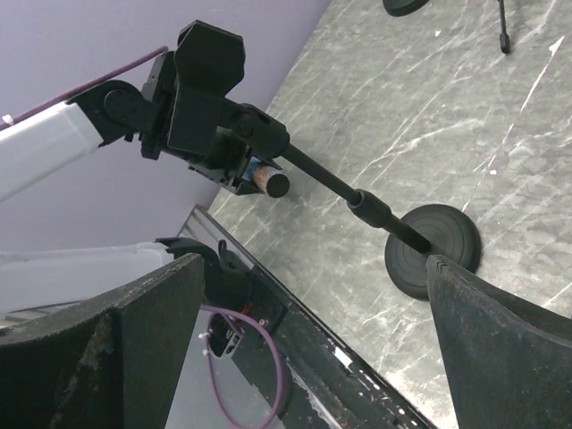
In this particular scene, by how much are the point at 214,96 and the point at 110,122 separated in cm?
25.4

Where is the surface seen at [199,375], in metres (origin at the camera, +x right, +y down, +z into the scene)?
(-0.134, 0.254, 0.628)

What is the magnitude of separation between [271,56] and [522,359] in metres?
0.831

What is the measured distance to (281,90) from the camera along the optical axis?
2.609 ft

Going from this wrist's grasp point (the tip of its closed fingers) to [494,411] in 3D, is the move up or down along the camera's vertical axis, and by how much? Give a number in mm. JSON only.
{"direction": "down", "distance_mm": 26}

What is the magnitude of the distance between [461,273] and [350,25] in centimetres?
70.5

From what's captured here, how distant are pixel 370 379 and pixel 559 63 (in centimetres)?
40.5

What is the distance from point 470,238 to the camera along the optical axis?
380 millimetres

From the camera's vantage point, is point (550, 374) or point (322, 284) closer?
point (550, 374)

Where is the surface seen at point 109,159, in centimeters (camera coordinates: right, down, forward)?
(-31.7, -10.0, 73.7)

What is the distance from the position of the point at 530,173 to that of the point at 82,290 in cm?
49.9

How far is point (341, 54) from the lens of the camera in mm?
692

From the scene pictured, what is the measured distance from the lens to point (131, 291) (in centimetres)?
10.7

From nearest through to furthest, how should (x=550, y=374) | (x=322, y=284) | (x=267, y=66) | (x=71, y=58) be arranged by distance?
(x=550, y=374), (x=322, y=284), (x=71, y=58), (x=267, y=66)

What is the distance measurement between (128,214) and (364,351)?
1.810 feet

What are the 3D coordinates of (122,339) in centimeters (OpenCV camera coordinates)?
(-3.8, 3.0, 9.6)

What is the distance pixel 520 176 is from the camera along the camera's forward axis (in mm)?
379

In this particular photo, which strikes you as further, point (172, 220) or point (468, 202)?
point (172, 220)

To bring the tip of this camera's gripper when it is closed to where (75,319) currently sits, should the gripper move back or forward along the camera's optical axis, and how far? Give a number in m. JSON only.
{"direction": "back", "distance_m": 0.060}

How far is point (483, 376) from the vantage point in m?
0.088

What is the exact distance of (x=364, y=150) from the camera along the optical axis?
1.832ft

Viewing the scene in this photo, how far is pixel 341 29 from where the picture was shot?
0.723m

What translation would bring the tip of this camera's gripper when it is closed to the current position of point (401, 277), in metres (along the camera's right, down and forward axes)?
(0.119, 0.052, 0.273)

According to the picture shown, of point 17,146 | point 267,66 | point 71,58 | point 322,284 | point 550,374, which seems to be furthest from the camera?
point 267,66

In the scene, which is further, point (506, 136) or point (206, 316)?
point (206, 316)

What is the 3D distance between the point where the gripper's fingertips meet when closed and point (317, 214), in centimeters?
43.3

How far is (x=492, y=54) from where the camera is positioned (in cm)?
46.0
